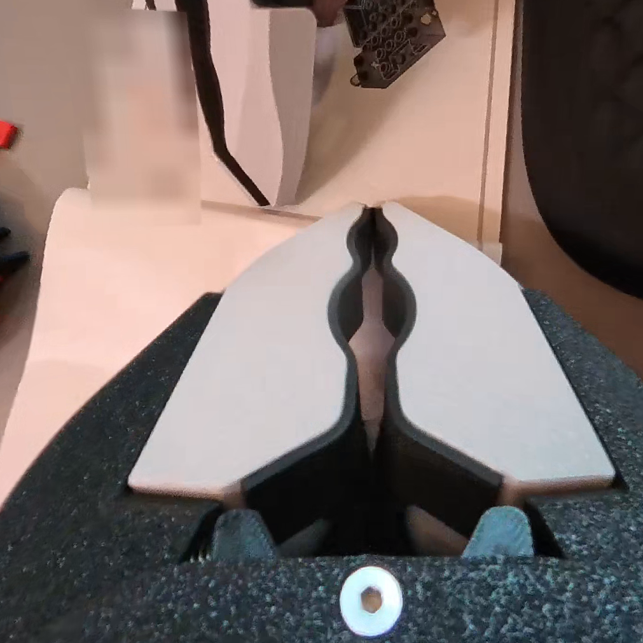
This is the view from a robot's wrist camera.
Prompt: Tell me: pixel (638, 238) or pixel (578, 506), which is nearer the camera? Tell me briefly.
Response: Depth-wise, of pixel (638, 238) and pixel (578, 506), the nearer is pixel (578, 506).

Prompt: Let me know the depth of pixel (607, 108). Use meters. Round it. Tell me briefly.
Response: Looking through the camera, pixel (607, 108) is about 0.12 m away.

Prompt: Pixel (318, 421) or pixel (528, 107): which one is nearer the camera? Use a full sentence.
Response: When pixel (318, 421) and pixel (528, 107) are compared by distance to the camera, the closer is pixel (318, 421).

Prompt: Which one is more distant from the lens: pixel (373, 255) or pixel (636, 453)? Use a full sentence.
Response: Seen from the camera, of pixel (373, 255) and pixel (636, 453) the further one is pixel (373, 255).

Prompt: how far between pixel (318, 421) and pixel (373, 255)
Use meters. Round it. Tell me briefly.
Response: As the crow flies, pixel (318, 421) to pixel (373, 255) is 0.07 m.

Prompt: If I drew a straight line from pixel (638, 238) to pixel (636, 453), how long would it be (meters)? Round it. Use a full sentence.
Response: Pixel (636, 453) lies at a distance from pixel (638, 238) of about 0.08 m.

